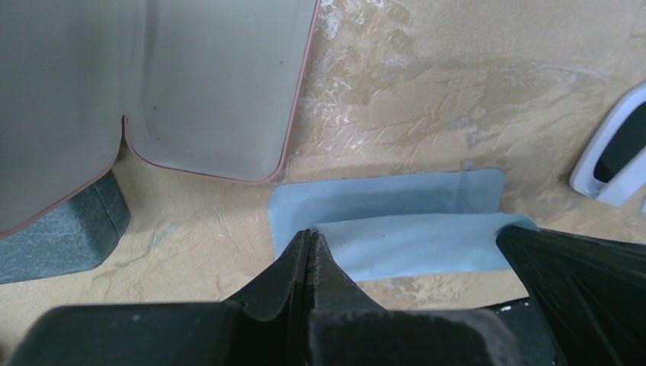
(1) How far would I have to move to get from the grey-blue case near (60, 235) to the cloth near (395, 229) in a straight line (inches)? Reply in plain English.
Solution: The Euclidean distance from the grey-blue case near (60, 235) to the cloth near (395, 229) measures 6.2 inches.
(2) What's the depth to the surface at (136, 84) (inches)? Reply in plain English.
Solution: From the look of it, the surface at (136, 84) is 5.7 inches from the camera.
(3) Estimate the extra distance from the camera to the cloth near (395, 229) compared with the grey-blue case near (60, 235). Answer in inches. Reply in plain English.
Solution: The distance from the camera to the cloth near (395, 229) exceeds that to the grey-blue case near (60, 235) by 2.0 inches.
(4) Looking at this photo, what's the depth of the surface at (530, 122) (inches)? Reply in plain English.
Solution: The estimated depth of the surface at (530, 122) from the camera is 7.0 inches.
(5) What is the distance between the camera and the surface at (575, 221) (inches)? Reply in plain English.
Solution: The distance between the lens and the surface at (575, 221) is 8.6 inches.
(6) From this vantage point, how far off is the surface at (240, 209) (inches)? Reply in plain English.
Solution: From the look of it, the surface at (240, 209) is 7.1 inches from the camera.
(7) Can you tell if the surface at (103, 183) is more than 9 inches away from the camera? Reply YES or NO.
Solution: NO
